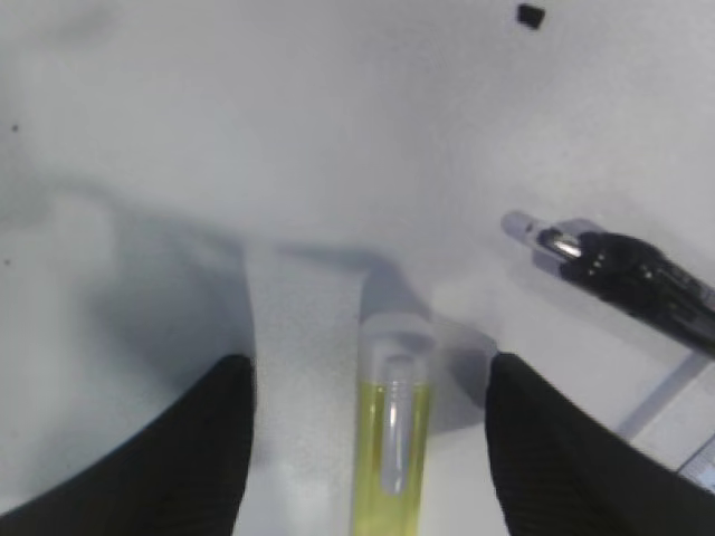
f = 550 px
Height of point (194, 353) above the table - 0 millimetres
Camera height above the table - 110 millimetres
